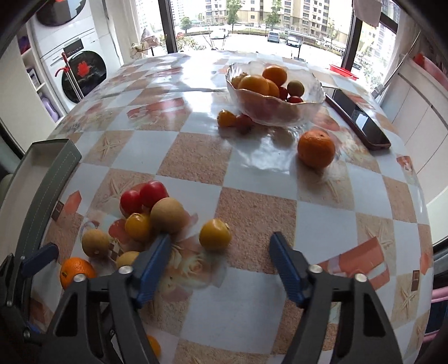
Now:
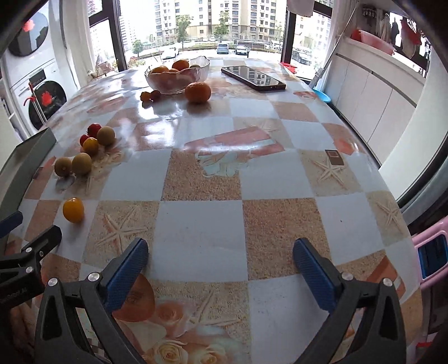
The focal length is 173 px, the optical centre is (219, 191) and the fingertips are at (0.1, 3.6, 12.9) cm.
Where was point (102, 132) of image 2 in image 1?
[164, 214]
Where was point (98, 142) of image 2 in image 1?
[154, 226]
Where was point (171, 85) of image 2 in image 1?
[268, 114]
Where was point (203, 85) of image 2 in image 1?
[329, 143]
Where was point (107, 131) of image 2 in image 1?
[174, 211]
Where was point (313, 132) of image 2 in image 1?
[411, 243]
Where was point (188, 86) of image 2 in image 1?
[304, 133]
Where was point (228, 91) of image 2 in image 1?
[340, 143]
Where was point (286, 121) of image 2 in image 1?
[396, 224]
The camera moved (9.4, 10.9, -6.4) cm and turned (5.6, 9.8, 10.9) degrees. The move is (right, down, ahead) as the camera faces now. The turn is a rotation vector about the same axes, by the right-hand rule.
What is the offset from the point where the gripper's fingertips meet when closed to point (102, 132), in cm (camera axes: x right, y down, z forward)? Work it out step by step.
Match in image 1: (164, 214)
Lens distortion: too large to triangulate
Estimated depth ~ 16.9 cm
Right of the camera ~ -14.6 cm
Down from the camera ~ -7.3 cm
From the fingertips = (right, down, depth) - fingertips = (-14.6, -7.3, 16.9) - (0.1, 3.6, 12.9) = (-14.7, -10.9, 4.0) cm
Between the fingers? no
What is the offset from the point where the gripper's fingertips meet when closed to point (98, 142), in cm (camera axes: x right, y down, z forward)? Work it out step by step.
Match in image 1: (154, 226)
Lens distortion: too large to triangulate
Estimated depth ~ 17.3 cm
Right of the camera ~ -15.5 cm
Down from the camera ~ -6.2 cm
From the fingertips = (right, down, depth) - fingertips = (-15.5, -6.2, 17.3) - (0.1, 3.6, 12.9) = (-15.6, -9.8, 4.4) cm
Between the fingers? no
